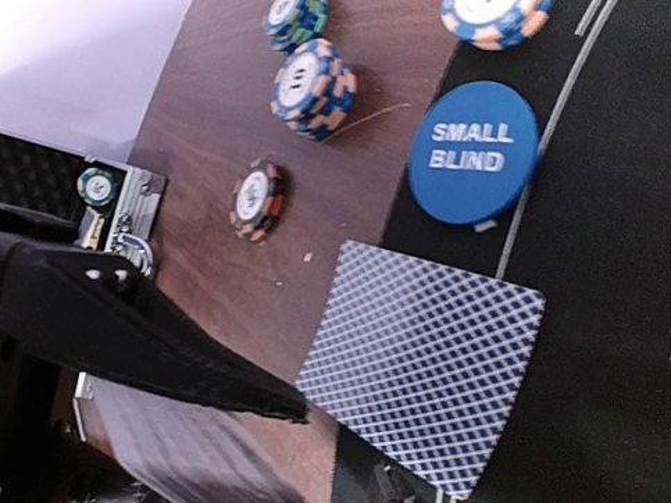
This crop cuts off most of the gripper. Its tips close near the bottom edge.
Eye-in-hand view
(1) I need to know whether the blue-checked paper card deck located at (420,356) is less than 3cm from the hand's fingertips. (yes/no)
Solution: no
